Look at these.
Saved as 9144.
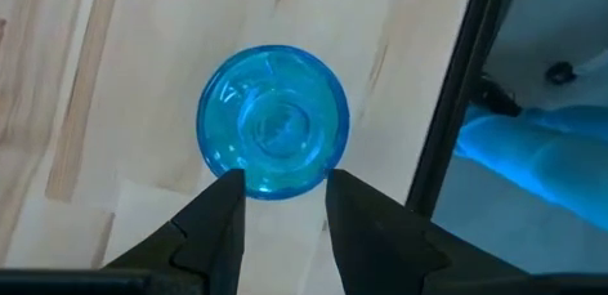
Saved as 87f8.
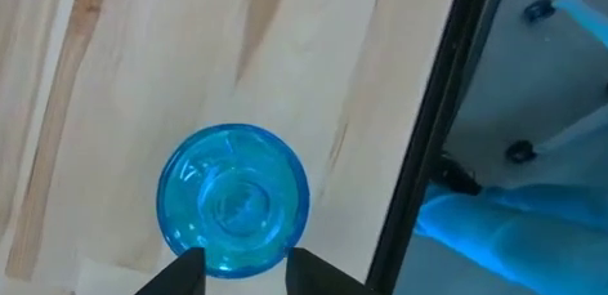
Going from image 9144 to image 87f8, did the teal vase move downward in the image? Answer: yes
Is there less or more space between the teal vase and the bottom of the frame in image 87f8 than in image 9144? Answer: less
